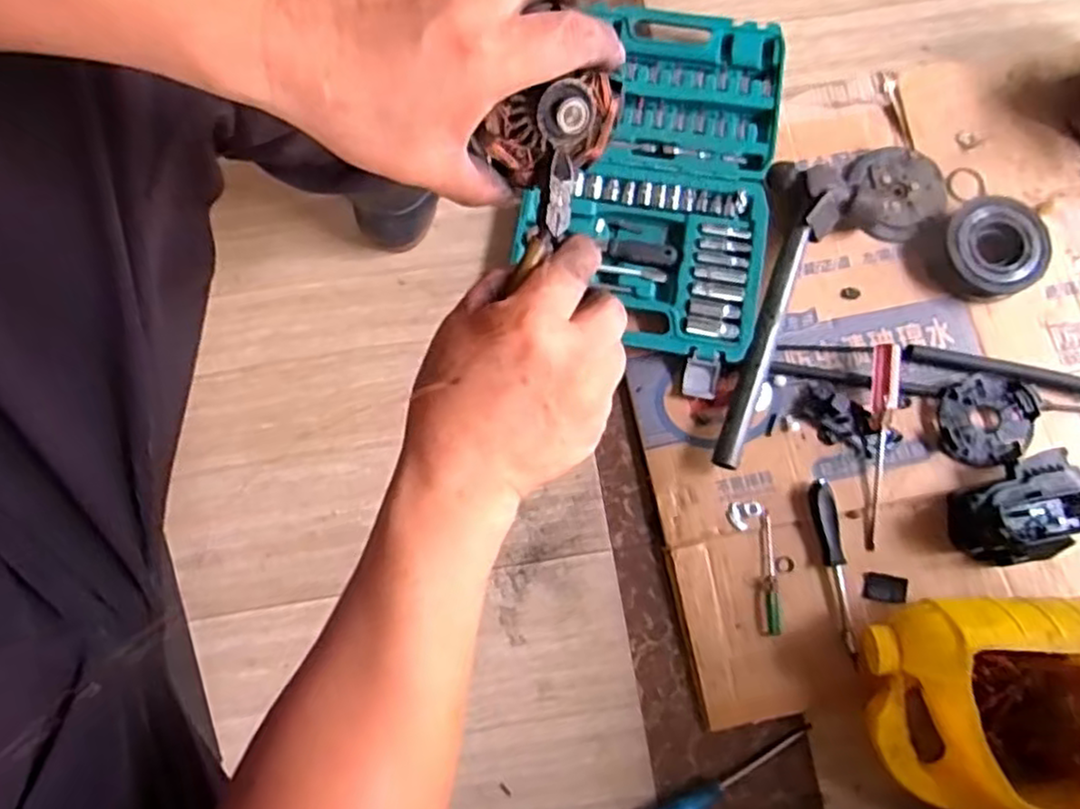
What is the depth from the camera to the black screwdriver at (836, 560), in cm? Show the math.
Edge pixels: (813, 482), (856, 659)
Actual size across the view ≈ 17.1 cm
Size in the image = √((856 - 813)² + (659 - 482)²) = 182 px
Focal length ≈ 710 px
Depth = focal length × actual size / size in the image = 710 × 17.1 / 182 = 66.7 cm
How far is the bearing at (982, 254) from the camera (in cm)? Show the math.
Edge pixels: (935, 254), (1052, 254)
Actual size across the view ≈ 12.0 cm
Size in the image = 1052 - 935 = 117 px
Depth = focal length × actual size / size in the image = 710 × 12.0 / 117 = 72.8 cm
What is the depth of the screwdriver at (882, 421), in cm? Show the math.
Edge pixels: (888, 343), (874, 549)
Actual size across the view ≈ 20.2 cm
Size in the image = √((888 - 874)² + (549 - 343)²) = 206 px
Depth = focal length × actual size / size in the image = 710 × 20.2 / 206 = 69.6 cm
